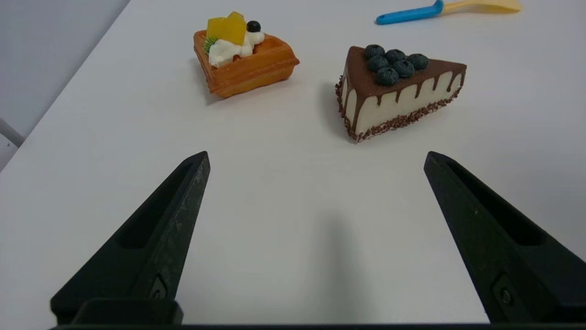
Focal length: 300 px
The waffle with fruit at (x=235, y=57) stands 5.7 cm high.
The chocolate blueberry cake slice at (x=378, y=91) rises 5.0 cm from the tabletop.
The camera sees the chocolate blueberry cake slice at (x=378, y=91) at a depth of 20.5 cm.
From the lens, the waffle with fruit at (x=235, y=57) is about 26.1 cm away.
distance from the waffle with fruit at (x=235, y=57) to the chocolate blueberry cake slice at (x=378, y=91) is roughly 13.2 cm
